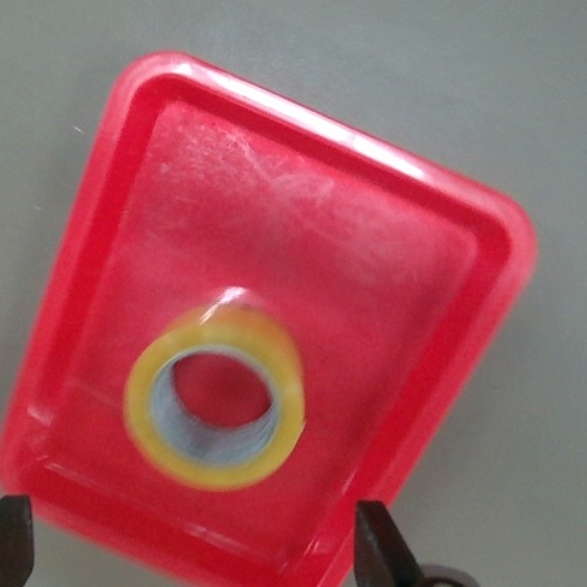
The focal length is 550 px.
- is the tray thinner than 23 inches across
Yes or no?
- yes
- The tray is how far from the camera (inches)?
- 13.6 inches
